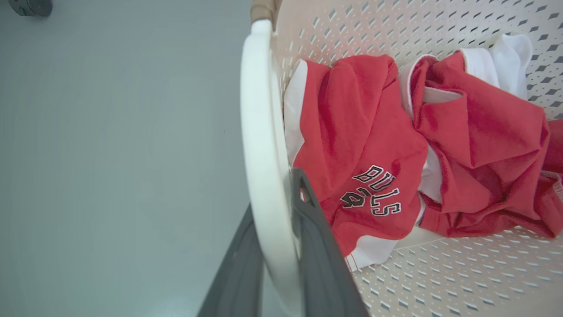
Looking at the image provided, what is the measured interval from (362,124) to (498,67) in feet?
0.485

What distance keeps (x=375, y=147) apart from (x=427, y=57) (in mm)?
102

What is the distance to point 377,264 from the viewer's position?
19.5 centimetres

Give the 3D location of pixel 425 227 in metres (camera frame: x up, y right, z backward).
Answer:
(-0.059, 0.143, -0.209)

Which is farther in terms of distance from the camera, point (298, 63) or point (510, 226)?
point (510, 226)

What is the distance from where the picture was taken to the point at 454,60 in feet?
0.566

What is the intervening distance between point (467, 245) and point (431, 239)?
0.100 ft

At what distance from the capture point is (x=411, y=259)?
195mm

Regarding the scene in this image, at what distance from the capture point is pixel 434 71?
17.9 centimetres

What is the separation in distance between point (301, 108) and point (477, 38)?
0.598 ft

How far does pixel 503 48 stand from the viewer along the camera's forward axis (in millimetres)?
171

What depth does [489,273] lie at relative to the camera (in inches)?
6.34

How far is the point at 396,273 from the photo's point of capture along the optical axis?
182mm

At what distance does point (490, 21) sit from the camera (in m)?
0.169

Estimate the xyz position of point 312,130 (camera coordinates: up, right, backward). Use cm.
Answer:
(2.3, 1.9, -13.5)

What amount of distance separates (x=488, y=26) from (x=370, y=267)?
23.5 cm

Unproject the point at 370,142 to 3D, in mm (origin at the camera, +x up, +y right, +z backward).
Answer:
(18, 63, -152)

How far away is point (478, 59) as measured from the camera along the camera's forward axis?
169mm

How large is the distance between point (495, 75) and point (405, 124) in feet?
0.324
